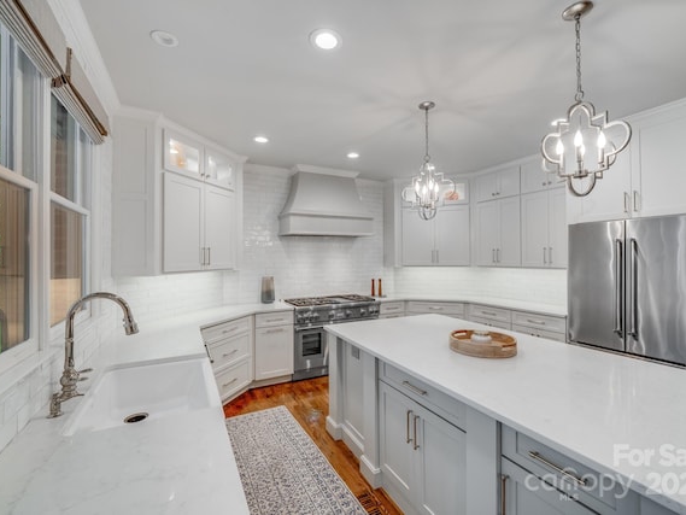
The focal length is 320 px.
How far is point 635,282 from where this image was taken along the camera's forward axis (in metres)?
2.47

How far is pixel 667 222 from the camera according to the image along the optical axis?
2327 millimetres

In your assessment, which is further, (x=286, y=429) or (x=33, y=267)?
(x=286, y=429)

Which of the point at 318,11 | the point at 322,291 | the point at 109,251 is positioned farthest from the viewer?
the point at 322,291

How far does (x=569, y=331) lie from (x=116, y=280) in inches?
157

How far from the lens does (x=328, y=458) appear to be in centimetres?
233

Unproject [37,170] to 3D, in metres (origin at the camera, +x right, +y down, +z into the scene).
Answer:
(-1.16, -0.33, 1.26)

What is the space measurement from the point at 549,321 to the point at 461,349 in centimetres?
220

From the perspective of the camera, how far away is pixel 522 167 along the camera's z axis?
12.5 ft

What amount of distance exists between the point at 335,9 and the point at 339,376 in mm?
2356

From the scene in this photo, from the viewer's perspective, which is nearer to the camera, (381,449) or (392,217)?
(381,449)

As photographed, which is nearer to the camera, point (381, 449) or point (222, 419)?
point (222, 419)

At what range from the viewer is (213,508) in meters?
0.71

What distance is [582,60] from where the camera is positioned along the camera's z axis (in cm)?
186

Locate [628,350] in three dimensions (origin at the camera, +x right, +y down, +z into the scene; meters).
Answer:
(2.29, 0.74, 2.50)

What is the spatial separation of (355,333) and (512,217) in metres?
2.83

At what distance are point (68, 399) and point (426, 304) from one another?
12.7ft

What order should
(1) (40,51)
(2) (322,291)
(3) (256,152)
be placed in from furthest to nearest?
(2) (322,291) > (3) (256,152) > (1) (40,51)

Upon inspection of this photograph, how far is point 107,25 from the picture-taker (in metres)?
1.65

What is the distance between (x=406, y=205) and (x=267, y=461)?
11.9 feet

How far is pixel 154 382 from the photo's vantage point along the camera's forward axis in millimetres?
1819

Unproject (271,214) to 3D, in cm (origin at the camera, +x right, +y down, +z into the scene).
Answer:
(-93, -58, 428)

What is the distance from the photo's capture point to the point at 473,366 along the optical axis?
1.57m
